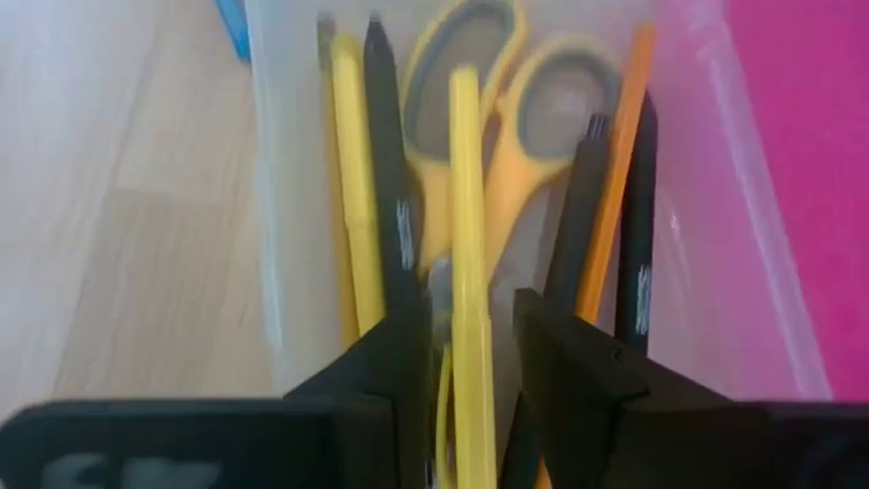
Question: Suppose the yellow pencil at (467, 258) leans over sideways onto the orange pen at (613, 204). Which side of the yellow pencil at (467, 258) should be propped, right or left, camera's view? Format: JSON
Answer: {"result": "right"}

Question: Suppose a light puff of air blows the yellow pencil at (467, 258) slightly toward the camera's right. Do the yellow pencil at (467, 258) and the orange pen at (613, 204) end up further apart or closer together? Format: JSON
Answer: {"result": "closer together"}

